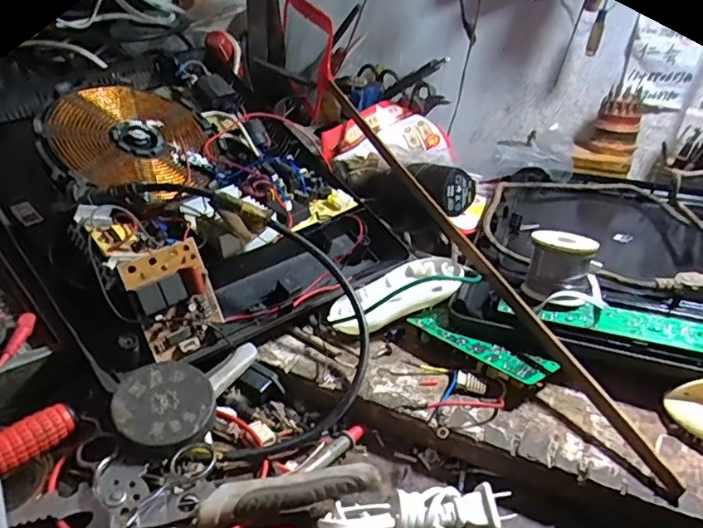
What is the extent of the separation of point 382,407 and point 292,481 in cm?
9.5

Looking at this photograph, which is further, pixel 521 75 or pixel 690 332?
pixel 521 75

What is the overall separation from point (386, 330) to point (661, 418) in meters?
0.209

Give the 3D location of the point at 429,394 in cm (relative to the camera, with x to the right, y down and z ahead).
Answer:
(5.6, 9.3, 39.3)

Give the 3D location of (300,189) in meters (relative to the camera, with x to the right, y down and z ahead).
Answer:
(-0.049, -0.070, 0.522)

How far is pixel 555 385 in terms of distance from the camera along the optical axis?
0.413 metres

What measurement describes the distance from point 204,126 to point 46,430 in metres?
0.342

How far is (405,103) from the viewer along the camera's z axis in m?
0.837

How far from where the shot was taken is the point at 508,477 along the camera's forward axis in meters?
0.356

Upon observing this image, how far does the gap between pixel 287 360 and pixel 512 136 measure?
0.761m

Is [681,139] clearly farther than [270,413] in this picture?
Yes

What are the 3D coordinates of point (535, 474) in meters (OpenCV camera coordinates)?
(0.116, 0.132, 0.347)

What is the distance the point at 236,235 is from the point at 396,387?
16.6 centimetres

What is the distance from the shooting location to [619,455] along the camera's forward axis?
0.354 m

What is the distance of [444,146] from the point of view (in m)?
0.834

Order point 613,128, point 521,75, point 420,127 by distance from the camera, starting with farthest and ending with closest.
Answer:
point 521,75
point 613,128
point 420,127

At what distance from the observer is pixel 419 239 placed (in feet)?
2.006

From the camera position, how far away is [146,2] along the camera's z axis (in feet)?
2.812

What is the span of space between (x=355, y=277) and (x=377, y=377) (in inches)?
5.00

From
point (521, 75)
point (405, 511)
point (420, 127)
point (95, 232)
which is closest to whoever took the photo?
point (405, 511)

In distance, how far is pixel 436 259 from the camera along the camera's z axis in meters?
0.503

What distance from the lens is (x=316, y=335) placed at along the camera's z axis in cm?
44.5

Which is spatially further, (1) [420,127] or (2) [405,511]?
(1) [420,127]
